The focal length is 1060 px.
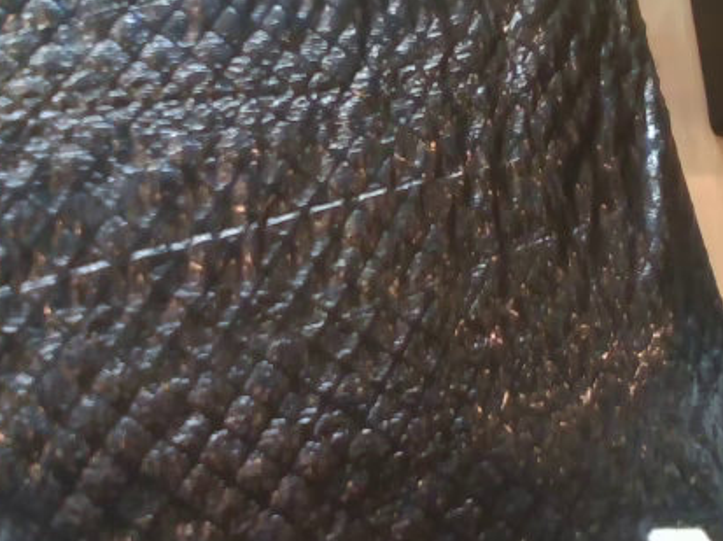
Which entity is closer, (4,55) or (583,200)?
(4,55)

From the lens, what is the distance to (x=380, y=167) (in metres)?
0.255

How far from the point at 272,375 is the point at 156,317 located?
27mm

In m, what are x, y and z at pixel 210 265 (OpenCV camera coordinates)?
(-0.033, -0.001, 0.232)

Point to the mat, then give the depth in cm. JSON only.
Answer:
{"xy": [217, 195], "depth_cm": 23.8}

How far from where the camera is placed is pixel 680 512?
25.5 cm

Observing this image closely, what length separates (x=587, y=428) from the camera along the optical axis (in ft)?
0.818

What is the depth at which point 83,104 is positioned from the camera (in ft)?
0.772

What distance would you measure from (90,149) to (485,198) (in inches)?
3.72

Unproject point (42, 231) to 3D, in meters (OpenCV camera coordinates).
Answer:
(-0.067, -0.008, 0.222)

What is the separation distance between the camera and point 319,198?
0.808 feet

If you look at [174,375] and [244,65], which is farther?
[244,65]

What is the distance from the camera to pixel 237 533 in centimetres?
21.6

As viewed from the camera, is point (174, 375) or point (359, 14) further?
point (359, 14)

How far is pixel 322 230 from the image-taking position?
0.244 m

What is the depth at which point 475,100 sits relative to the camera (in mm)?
271

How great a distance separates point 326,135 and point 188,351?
0.208 ft

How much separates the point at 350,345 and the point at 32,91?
8.9 cm
